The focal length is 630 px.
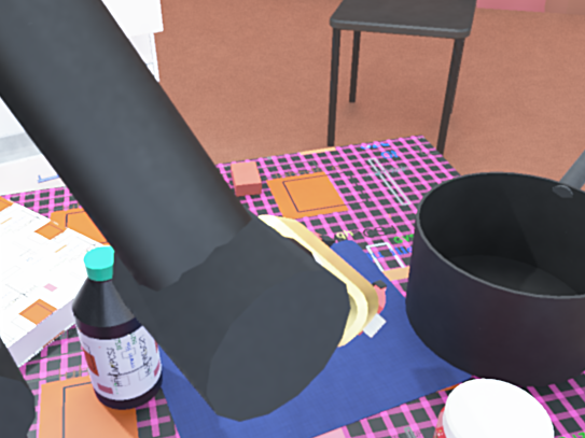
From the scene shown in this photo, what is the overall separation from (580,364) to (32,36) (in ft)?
1.841

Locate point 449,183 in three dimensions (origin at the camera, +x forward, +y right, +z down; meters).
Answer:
(0.683, 0.166, -0.038)

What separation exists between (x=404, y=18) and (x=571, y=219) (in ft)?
4.878

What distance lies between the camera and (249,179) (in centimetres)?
86.3

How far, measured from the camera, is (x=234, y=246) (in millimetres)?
246

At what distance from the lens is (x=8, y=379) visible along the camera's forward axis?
32.6 cm

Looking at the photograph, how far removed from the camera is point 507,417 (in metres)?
0.397

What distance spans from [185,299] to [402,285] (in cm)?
50.9

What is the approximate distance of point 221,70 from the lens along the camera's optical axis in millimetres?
2873

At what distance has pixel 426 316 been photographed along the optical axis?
0.627m

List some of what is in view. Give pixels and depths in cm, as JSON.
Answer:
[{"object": "pot", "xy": [525, 256], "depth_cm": 74.2}, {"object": "block", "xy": [246, 179], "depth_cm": 86.3}, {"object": "bottle", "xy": [113, 339], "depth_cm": 51.5}]

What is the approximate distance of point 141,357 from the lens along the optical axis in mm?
544

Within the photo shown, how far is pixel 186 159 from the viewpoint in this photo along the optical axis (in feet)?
0.804

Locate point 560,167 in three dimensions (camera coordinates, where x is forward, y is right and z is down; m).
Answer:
(2.186, 0.896, -0.173)
